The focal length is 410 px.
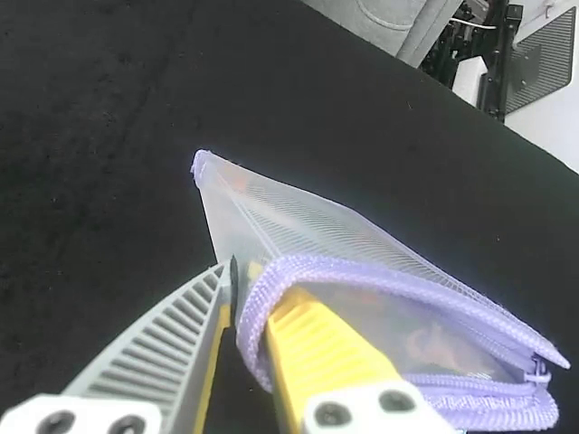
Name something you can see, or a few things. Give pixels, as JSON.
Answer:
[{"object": "pouch", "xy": [353, 240]}]

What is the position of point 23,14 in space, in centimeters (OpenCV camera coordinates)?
(-18.0, -13.8, 28.6)

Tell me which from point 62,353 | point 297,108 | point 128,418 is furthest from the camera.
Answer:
point 297,108

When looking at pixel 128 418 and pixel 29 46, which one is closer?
pixel 128 418

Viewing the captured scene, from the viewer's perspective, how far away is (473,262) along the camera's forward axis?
35.6cm

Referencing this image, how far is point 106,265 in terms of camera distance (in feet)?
0.870

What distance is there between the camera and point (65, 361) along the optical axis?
0.806 feet

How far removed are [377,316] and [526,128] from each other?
1180 millimetres

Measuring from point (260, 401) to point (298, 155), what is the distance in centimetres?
18.1

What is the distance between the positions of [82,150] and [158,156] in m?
0.049

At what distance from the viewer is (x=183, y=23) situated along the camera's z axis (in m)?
0.325

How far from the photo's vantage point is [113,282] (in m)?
0.264

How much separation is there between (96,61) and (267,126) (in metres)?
0.131

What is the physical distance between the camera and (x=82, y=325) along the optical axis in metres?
0.253

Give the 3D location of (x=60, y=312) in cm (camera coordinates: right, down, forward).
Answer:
(-13.4, 6.1, 25.1)

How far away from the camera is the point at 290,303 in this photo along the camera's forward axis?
0.376 feet

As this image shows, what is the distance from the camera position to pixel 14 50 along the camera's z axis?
279mm

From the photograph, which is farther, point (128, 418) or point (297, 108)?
point (297, 108)
